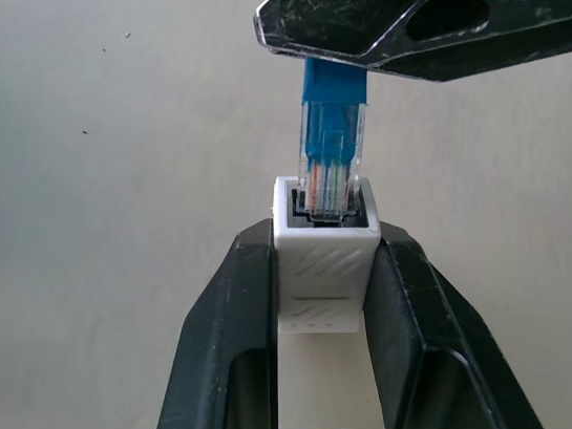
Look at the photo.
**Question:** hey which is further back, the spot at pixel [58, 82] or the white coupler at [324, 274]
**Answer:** the spot at pixel [58, 82]

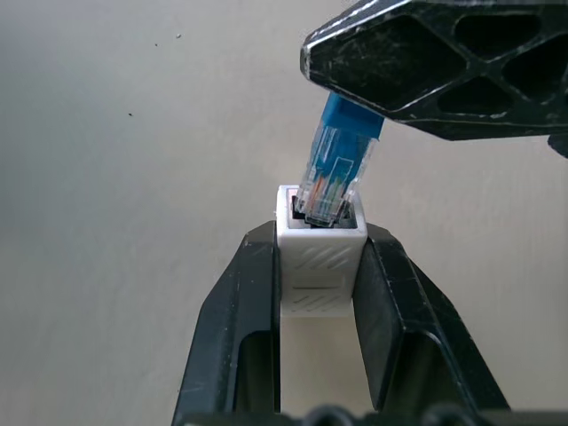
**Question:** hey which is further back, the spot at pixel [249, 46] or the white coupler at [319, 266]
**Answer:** the spot at pixel [249, 46]

